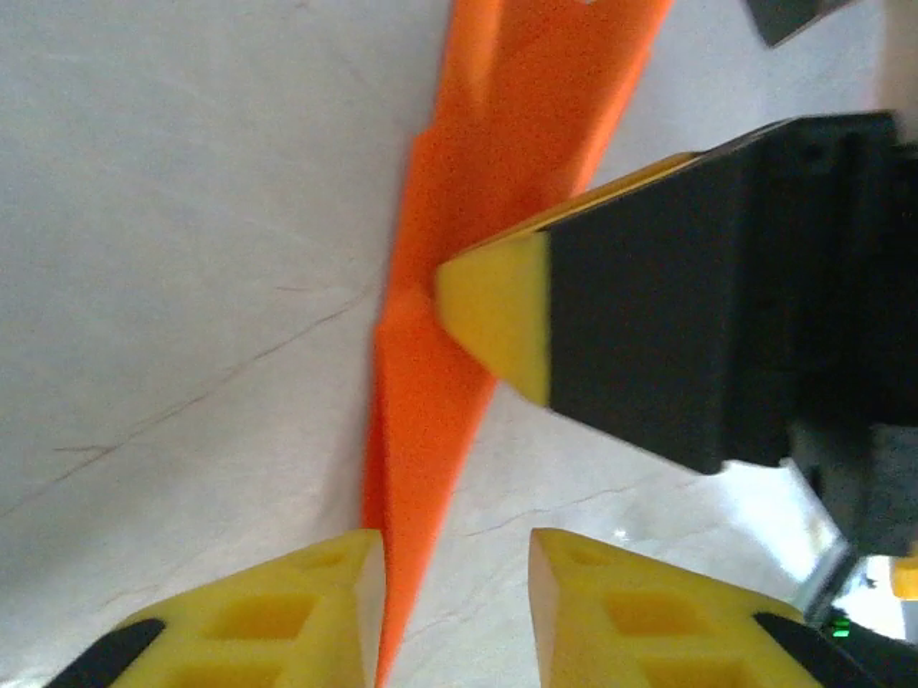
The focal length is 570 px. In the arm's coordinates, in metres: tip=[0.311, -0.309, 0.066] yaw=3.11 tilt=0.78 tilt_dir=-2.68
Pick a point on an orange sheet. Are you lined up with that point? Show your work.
Orange sheet: at (540, 72)
Where the gripper would land, going straight down: (321, 485)
Gap right in the picture ≈ 0.062 m
Gap up in the picture ≈ 0.101 m
Picture right, in the arm's axes = (cos(yaw), sin(yaw)) = (cos(3.11), sin(3.11)) = (-1.000, 0.032)
Picture up, in the arm's axes = (-sin(yaw), cos(yaw)) = (-0.032, -1.000)
Move = gap right * picture right + gap up * picture up = 0.062 * (-1.000, 0.032) + 0.101 * (-0.032, -1.000) = (-0.065, -0.099) m
New position = tip + move = (0.311, -0.309) + (-0.065, -0.099) = (0.246, -0.408) m
Length of the move = sqrt((-0.065)^2 + (-0.099)^2) = 0.118 m
Lined up (within 0.02 m)? 0.118 >= 0.02, so no
